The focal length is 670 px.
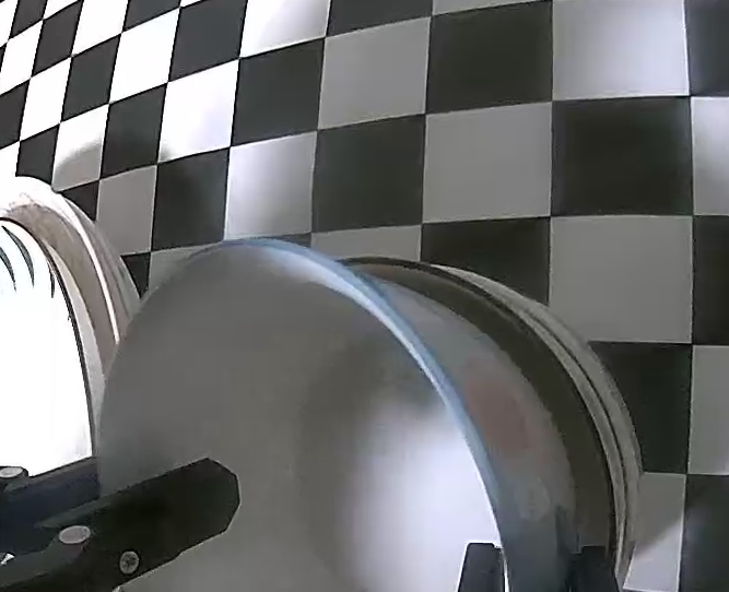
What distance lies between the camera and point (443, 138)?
0.759 ft

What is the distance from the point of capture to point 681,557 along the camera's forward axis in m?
0.18

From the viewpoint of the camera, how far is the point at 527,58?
21.9 centimetres

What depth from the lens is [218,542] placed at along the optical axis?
0.559 ft

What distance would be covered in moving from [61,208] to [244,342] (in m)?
0.15

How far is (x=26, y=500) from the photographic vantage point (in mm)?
150

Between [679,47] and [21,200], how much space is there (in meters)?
0.27

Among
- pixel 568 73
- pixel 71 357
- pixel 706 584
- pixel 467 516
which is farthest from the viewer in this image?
pixel 71 357

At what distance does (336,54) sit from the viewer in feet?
0.84

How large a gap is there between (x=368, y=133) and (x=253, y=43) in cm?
7.9

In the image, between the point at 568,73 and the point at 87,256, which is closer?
the point at 568,73

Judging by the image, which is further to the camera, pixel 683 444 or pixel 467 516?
pixel 683 444

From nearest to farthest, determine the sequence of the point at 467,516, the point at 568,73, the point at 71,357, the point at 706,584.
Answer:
the point at 467,516 → the point at 706,584 → the point at 568,73 → the point at 71,357

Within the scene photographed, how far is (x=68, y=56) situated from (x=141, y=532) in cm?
31.2

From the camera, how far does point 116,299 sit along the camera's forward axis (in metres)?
0.24

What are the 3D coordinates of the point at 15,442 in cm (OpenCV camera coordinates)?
(-18.9, 6.8, 32.3)

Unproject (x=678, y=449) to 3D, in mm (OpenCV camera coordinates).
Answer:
(94, 45, 185)

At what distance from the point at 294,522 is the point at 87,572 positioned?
6.4 centimetres

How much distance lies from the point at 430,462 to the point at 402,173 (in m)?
0.12

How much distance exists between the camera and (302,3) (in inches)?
10.59

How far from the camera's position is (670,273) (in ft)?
0.62

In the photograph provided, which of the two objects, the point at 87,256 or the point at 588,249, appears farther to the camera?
the point at 87,256

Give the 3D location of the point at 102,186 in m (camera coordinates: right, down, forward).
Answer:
(-0.133, -0.057, 0.321)
